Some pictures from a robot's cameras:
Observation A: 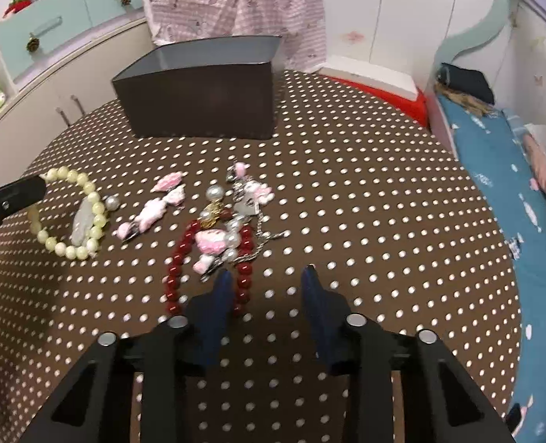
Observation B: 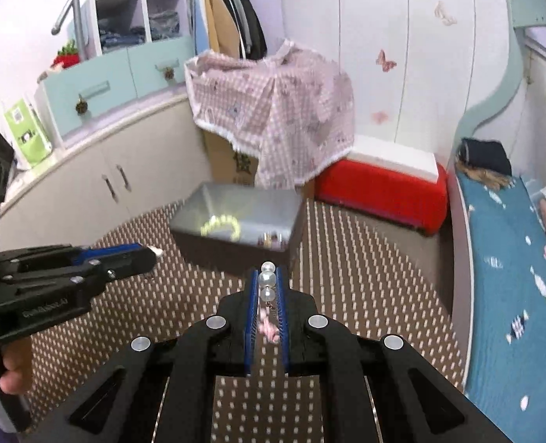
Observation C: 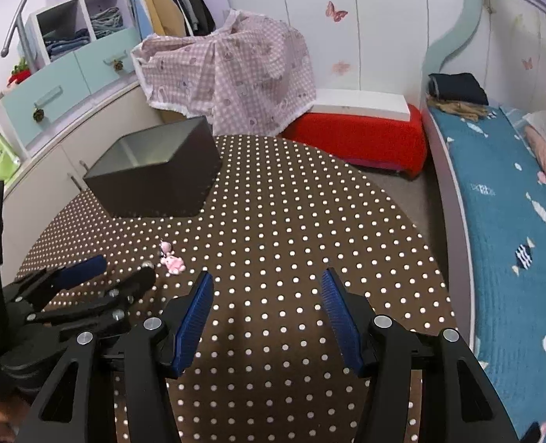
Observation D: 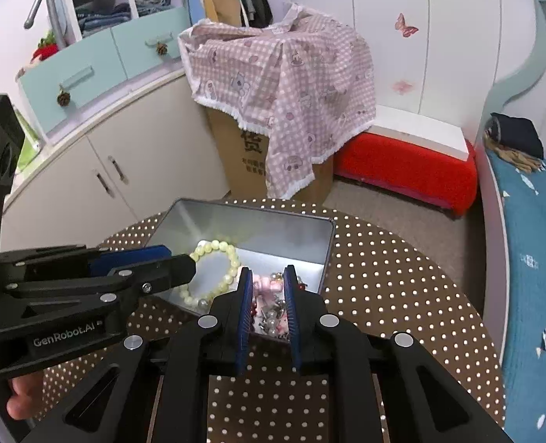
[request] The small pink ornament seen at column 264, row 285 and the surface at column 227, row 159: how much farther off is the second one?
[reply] Relative to the small pink ornament seen at column 264, row 285, the surface at column 227, row 159 is further back by 89.1cm.
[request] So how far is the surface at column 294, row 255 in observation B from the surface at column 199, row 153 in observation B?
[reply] As the crow flies, the surface at column 294, row 255 in observation B to the surface at column 199, row 153 in observation B is 100.9cm.
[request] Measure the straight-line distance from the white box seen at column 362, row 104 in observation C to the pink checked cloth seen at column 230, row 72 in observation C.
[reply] The pink checked cloth seen at column 230, row 72 in observation C lies at a distance from the white box seen at column 362, row 104 in observation C of about 70.4cm.
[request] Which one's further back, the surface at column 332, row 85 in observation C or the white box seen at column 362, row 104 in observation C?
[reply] Between the surface at column 332, row 85 in observation C and the white box seen at column 362, row 104 in observation C, the greater distance from the camera belongs to the surface at column 332, row 85 in observation C.
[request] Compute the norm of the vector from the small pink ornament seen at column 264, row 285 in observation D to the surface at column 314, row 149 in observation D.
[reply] The Euclidean distance from the small pink ornament seen at column 264, row 285 in observation D to the surface at column 314, row 149 in observation D measures 72.2cm.
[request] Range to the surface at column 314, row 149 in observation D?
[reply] From the look of it, the surface at column 314, row 149 in observation D is 84.4cm from the camera.
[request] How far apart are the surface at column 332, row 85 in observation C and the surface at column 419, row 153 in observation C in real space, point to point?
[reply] In the real scene, the surface at column 332, row 85 in observation C and the surface at column 419, row 153 in observation C are separated by 67.0cm, point to point.
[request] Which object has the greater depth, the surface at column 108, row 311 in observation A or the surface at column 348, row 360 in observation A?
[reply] Looking at the surface at column 108, row 311 in observation A and the surface at column 348, row 360 in observation A, the one further back is the surface at column 108, row 311 in observation A.
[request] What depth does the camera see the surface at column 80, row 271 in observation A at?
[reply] The distance between the camera and the surface at column 80, row 271 in observation A comes out to 12.8cm.
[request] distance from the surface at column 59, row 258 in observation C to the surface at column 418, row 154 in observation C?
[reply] Measured point to point, the surface at column 59, row 258 in observation C and the surface at column 418, row 154 in observation C are 139.7cm apart.
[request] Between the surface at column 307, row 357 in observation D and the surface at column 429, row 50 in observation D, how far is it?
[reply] Between the surface at column 429, row 50 in observation D and the surface at column 307, row 357 in observation D, the distance is 140.7cm.
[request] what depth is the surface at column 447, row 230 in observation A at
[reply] The distance between the lens and the surface at column 447, row 230 in observation A is 14.7cm.
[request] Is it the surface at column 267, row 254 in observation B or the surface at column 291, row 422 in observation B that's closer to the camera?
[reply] Comparing how far the surface at column 267, row 254 in observation B and the surface at column 291, row 422 in observation B are from the camera, the nearer is the surface at column 291, row 422 in observation B.
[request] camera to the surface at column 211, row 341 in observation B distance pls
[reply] Relative to the camera, the surface at column 211, row 341 in observation B sits at a depth of 6.8cm.
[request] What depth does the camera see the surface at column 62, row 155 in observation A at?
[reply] Measured from the camera, the surface at column 62, row 155 in observation A is 20.6cm away.
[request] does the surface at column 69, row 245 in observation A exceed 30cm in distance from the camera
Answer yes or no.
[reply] No
